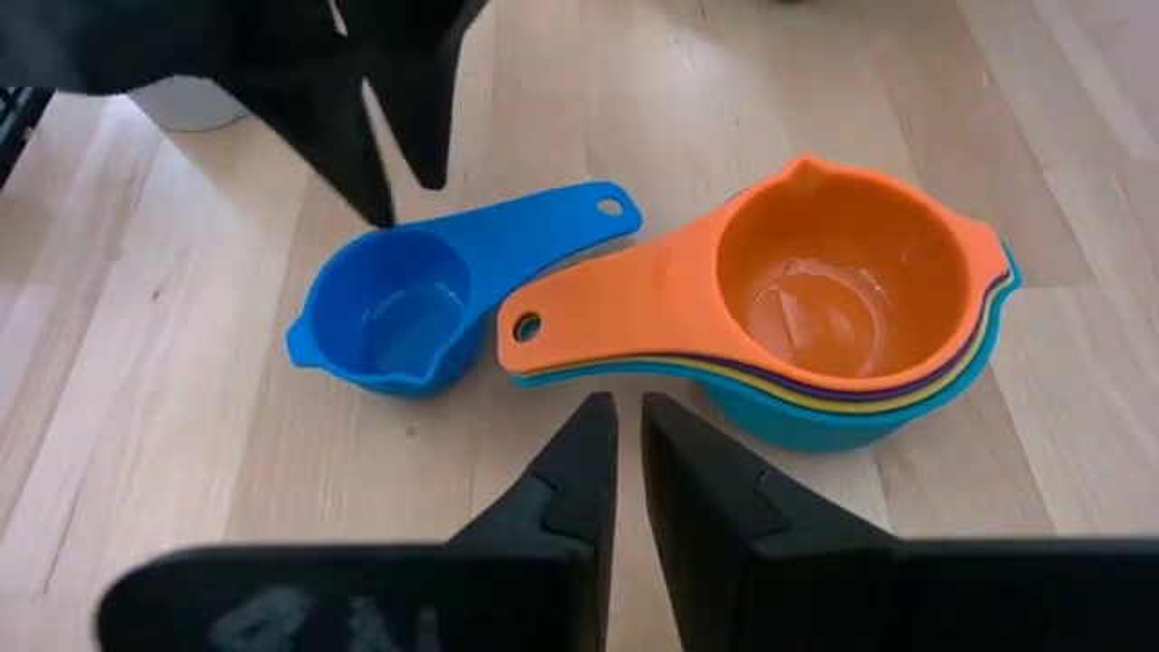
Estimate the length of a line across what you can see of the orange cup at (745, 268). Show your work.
True size ≈ 10.5 cm
Opposite edges: (586, 261), (992, 281)
Size in the image = √((992 − 586)² + (281 − 261)²) = 406 px
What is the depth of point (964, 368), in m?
0.144
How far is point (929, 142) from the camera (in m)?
0.252
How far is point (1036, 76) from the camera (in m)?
0.260
